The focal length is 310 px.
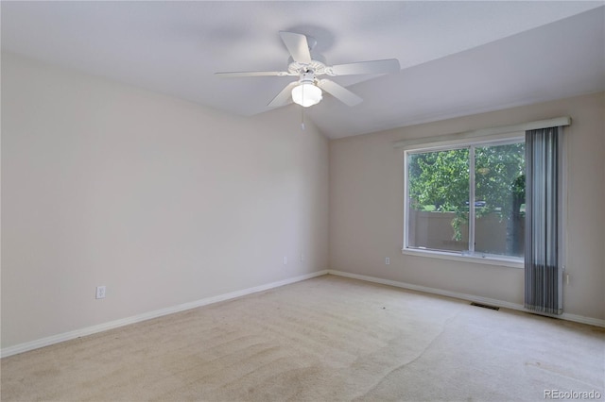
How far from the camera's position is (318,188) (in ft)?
18.0

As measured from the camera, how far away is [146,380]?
84.0 inches

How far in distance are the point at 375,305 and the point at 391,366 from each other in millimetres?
1459

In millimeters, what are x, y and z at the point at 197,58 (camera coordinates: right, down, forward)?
(-918, -1247, 2664)

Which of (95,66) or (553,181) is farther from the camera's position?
(553,181)

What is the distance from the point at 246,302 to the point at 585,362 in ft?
10.8

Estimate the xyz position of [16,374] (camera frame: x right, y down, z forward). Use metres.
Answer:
(-2.06, 1.25, 2.20)

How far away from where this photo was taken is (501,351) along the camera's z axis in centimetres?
260

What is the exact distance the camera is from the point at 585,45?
282cm

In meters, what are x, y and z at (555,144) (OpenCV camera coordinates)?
(2.81, -0.63, 3.40)

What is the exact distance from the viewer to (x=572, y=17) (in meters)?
2.61

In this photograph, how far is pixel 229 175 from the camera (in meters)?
4.09

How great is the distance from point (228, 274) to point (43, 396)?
2232 mm

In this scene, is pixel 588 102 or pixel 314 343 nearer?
pixel 314 343

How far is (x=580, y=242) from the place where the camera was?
3283 millimetres

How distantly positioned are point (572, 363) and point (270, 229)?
352cm

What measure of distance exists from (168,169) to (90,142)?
2.56ft

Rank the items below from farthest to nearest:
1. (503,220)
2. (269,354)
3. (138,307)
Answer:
(503,220), (138,307), (269,354)

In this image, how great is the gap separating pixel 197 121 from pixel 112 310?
2273 mm

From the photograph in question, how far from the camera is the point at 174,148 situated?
354cm

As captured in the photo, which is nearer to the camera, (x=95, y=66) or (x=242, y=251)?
(x=95, y=66)

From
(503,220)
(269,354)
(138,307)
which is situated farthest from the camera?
(503,220)

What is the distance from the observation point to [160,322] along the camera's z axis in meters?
3.21
